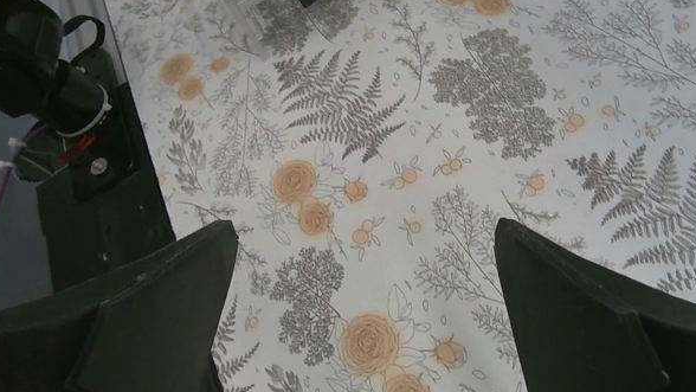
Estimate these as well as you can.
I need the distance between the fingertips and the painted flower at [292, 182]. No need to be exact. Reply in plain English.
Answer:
The painted flower at [292, 182] lies roughly 25 centimeters from the fingertips.
